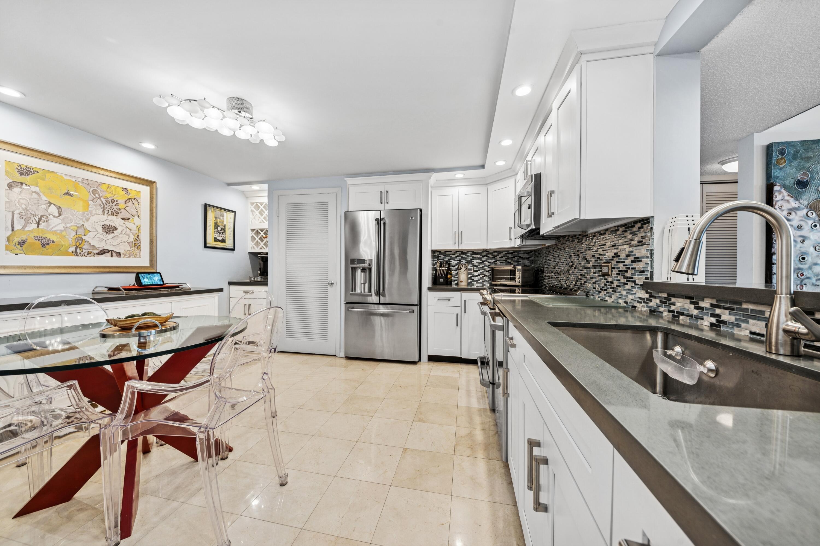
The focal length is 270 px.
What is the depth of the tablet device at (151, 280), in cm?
257.5
